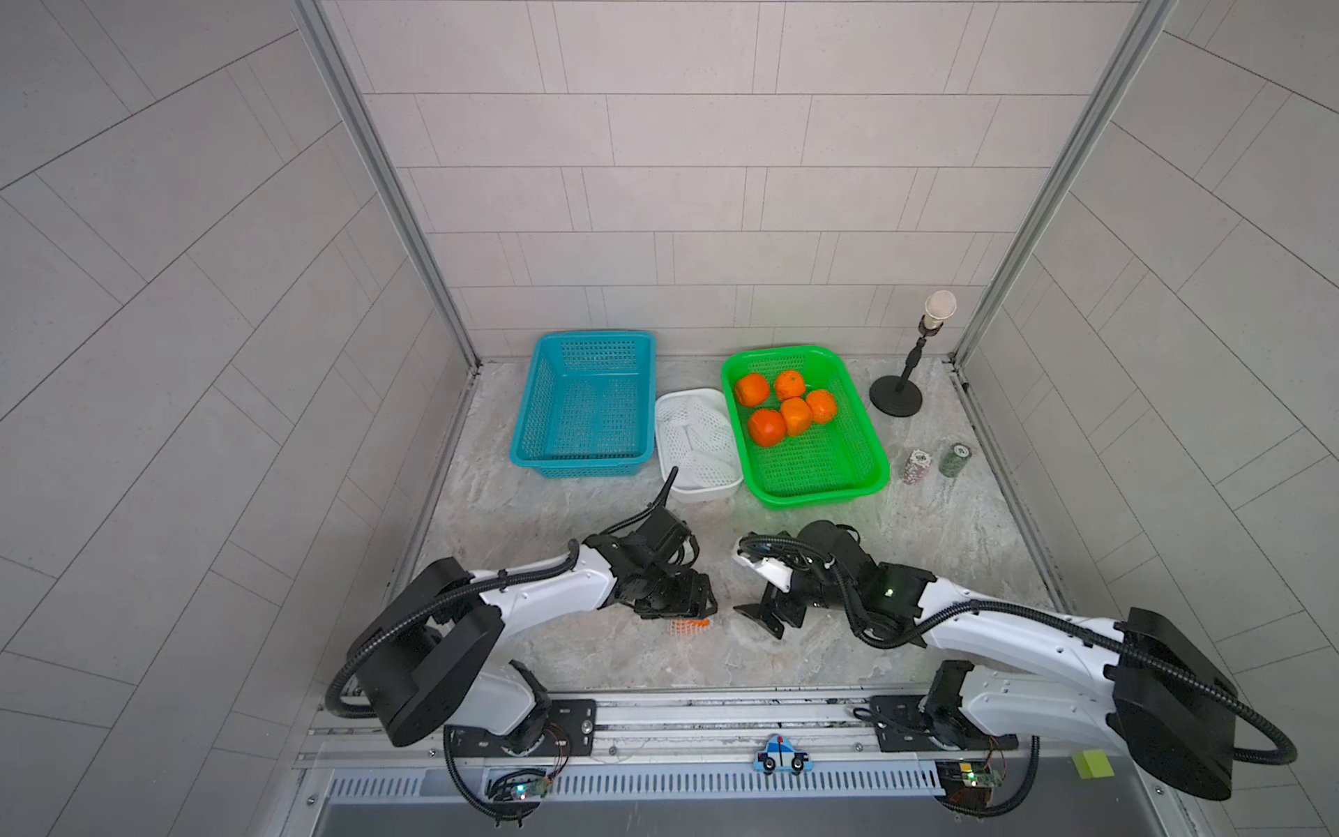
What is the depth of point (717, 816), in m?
0.680
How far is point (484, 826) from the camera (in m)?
0.665
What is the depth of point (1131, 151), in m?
0.779
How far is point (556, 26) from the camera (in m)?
0.756
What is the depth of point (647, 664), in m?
0.799
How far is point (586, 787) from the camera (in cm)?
69.7
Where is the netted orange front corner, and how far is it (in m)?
(822, 406), 1.057 m
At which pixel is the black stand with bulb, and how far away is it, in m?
(898, 397), 1.140 m
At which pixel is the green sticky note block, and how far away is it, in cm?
(1089, 764), 68.8 cm
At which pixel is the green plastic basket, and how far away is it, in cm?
(805, 435), 107.6 cm
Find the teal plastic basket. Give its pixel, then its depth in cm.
(587, 408), 112.5 cm
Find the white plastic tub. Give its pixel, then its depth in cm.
(695, 427), 100.4 cm
